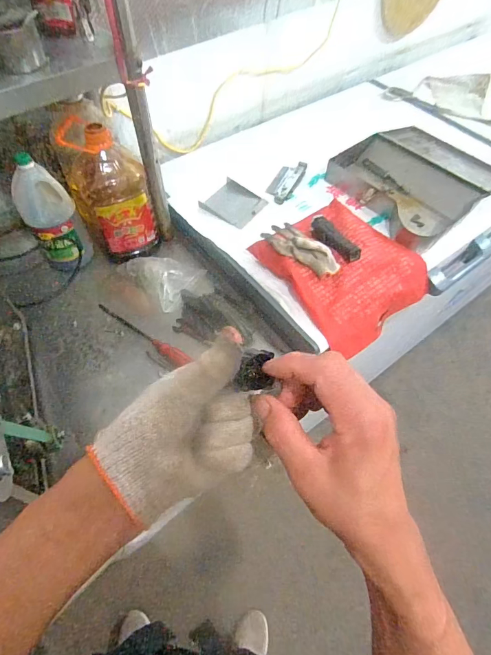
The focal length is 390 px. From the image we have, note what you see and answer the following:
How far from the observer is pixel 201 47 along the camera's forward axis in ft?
3.379

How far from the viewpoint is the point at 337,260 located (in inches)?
32.59

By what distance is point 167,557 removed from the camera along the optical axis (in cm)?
118.8

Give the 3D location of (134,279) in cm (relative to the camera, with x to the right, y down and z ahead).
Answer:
(-25.9, -11.1, 90.0)

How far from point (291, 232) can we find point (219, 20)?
0.627 metres

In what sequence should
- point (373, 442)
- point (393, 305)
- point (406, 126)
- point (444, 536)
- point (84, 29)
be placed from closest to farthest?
point (373, 442) → point (84, 29) → point (393, 305) → point (406, 126) → point (444, 536)

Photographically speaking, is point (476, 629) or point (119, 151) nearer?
point (119, 151)

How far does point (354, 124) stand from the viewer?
4.084 feet

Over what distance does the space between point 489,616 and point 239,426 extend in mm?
1473

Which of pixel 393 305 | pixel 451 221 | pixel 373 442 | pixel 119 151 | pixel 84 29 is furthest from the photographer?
pixel 451 221

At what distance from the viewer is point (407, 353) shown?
1.542m

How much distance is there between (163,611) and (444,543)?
959 mm

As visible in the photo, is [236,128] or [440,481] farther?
[440,481]

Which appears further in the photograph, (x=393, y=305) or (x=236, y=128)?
(x=236, y=128)

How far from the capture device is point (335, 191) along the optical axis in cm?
101.8

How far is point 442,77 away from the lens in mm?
1310

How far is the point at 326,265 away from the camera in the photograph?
2.697ft

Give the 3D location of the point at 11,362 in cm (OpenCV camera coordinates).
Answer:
(-45.8, 6.8, 75.6)

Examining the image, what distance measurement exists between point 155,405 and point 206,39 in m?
1.119

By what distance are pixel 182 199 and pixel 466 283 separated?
3.666 ft

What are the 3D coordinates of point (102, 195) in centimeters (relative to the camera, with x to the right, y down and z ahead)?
(-31.0, -28.6, 83.4)

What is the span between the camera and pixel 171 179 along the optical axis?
1.041m

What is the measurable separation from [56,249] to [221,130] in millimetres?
675
